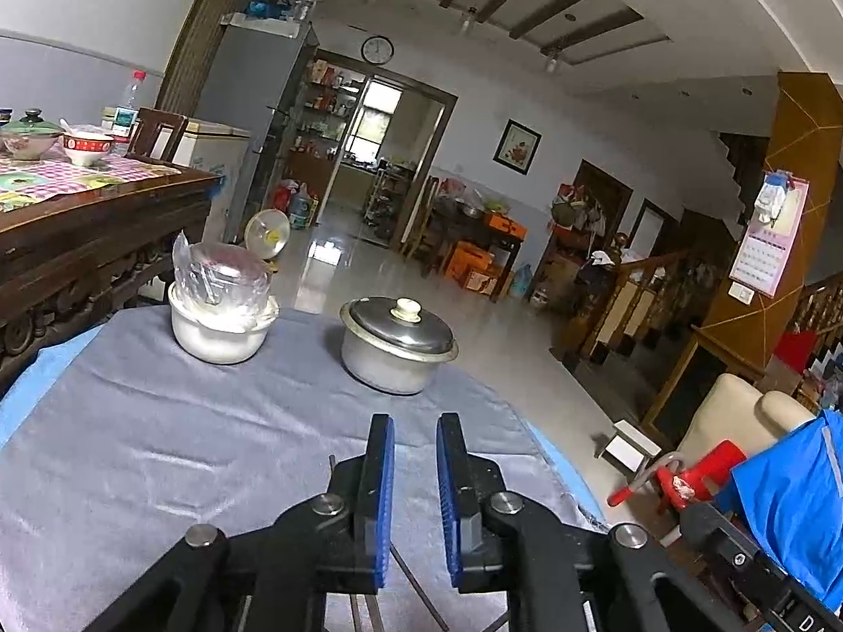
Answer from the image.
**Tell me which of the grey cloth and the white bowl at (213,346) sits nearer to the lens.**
grey cloth

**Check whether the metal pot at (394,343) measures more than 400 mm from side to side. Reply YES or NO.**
NO

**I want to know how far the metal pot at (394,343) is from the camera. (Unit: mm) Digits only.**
654

